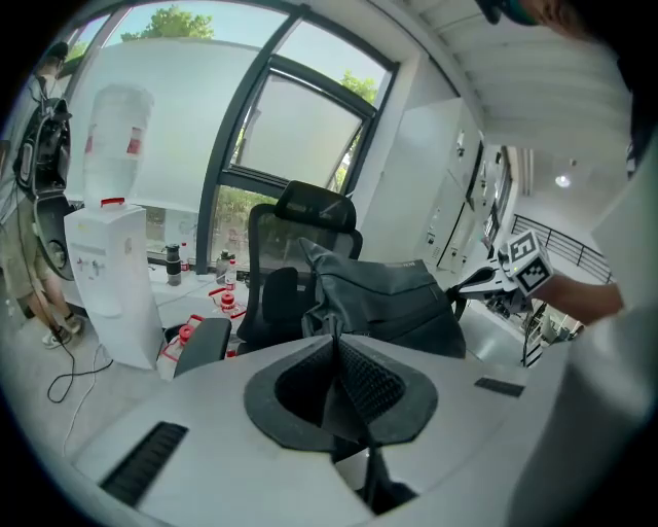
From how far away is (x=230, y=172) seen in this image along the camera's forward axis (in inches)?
29.49

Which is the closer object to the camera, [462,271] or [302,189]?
[302,189]

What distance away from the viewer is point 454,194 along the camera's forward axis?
61.8cm

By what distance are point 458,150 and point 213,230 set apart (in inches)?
57.87

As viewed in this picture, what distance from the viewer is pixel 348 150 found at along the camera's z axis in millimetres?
1104

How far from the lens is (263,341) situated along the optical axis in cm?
55.8

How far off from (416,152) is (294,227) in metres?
0.736

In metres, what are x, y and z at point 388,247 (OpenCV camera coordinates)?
(0.295, -0.079, 0.773)

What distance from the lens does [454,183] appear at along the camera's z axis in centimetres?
58.8

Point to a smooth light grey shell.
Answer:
(207, 432)

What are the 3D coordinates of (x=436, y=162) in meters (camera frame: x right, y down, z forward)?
(0.482, -0.461, 0.555)

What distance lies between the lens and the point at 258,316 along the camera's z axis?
545mm

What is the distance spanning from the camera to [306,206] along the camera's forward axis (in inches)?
24.05

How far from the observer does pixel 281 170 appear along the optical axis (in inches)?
40.99

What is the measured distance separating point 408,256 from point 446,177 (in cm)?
40.8

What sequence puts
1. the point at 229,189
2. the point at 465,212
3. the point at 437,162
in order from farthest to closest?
1. the point at 229,189
2. the point at 465,212
3. the point at 437,162

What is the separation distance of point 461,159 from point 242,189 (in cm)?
125.8

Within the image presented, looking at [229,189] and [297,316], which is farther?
[229,189]
